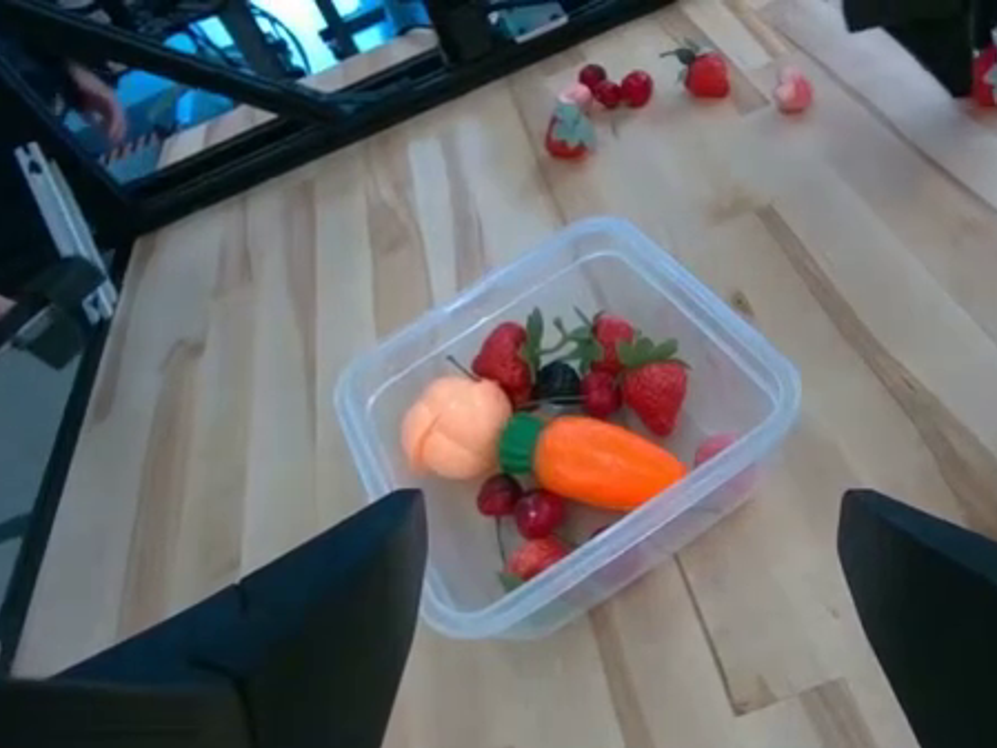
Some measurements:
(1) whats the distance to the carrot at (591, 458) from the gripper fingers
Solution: 0.210 m
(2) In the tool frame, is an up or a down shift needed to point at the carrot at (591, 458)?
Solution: down
